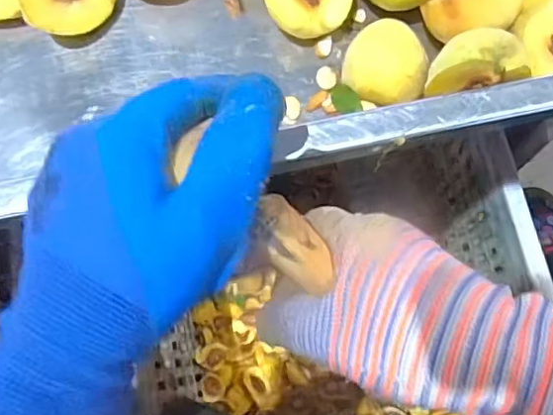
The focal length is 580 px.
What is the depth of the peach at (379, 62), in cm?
36.5
